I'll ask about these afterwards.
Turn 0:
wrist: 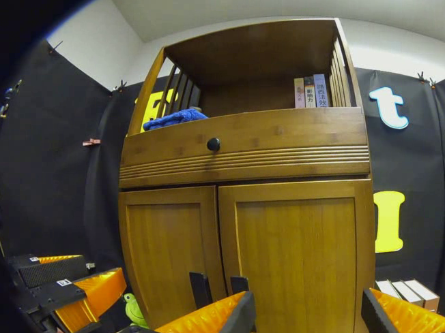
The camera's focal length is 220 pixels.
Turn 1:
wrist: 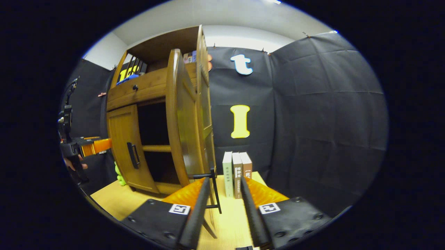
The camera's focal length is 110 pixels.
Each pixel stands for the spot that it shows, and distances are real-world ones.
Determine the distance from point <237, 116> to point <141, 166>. 81.0 cm.
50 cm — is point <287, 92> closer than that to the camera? Nope.
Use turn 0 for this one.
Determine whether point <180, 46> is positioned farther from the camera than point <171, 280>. Yep.
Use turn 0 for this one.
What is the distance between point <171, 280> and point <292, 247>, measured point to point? 28.7 cm.
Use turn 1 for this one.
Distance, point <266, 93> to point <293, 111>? 32.4 cm.
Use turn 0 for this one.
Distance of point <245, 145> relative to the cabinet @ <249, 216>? 14.9 cm.
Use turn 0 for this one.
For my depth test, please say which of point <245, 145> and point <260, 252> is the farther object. Point <245, 145>.
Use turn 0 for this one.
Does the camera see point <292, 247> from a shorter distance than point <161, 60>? Yep.
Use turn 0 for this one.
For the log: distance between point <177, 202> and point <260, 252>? 19.7 cm.
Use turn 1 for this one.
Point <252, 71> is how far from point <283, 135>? 73.3 cm.
